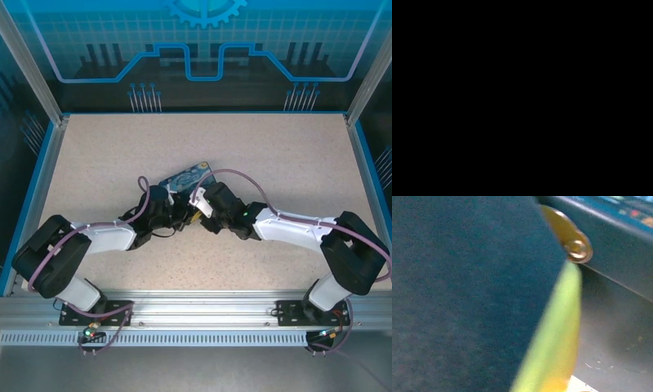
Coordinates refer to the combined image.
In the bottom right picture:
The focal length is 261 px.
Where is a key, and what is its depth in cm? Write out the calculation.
Location: (572, 240)
Opposite edges: (555, 209), (586, 262)
Size in pixels = √((586 - 555)² + (262 - 209)²) = 61 px
Physical size ≈ 1.6 cm
Depth = focal length · physical size / size in pixels = 261 · 1.6 / 61 = 6.8 cm
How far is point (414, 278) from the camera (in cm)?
3.0
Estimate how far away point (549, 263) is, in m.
0.042
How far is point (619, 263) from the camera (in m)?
0.069
